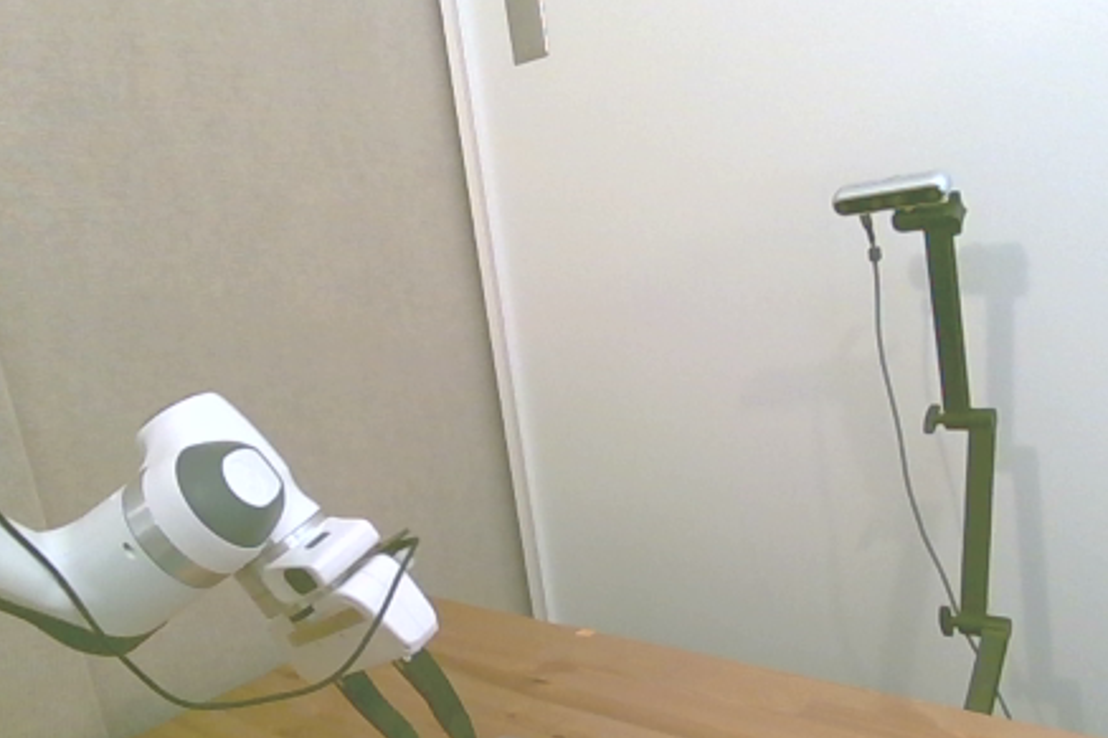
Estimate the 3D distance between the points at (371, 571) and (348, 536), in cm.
3.3
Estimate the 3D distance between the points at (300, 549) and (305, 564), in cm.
2.9
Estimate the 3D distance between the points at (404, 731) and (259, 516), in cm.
27.1
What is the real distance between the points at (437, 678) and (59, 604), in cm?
27.9
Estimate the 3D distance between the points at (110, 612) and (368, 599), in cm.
17.6
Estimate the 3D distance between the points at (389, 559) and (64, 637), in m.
0.23
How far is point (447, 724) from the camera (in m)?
0.80
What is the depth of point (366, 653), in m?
0.80
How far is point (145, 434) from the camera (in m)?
0.76
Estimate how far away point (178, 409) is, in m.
0.76
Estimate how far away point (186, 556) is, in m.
0.68
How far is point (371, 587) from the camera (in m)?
0.75
